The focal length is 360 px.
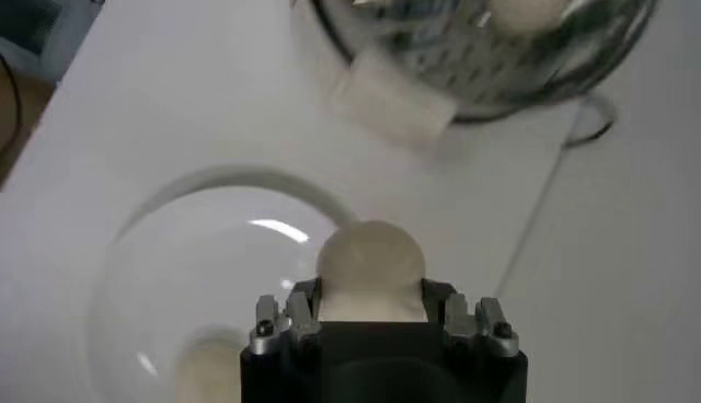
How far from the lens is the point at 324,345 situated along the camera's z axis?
0.146m

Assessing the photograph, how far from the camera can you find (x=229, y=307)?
1.434 ft

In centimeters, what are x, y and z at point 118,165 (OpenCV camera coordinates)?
(-26.4, -4.2, 39.8)

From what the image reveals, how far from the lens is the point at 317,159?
453 millimetres

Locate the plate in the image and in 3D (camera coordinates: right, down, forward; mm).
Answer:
[165, 285], at (-218, 95, 413)

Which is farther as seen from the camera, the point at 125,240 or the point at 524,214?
the point at 524,214

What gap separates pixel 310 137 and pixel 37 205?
0.305 meters

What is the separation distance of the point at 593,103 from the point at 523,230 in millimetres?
217

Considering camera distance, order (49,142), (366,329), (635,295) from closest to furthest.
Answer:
(366,329)
(49,142)
(635,295)

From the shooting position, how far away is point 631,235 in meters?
0.505

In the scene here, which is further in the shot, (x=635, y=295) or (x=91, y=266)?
(x=635, y=295)

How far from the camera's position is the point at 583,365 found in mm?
493

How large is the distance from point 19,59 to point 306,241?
32.37 inches

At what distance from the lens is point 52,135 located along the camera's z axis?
0.380 metres

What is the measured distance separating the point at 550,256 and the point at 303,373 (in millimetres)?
468

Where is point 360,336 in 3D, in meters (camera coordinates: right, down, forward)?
(0.003, 0.057, 0.152)

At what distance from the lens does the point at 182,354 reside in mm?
420

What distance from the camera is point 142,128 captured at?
0.402 m
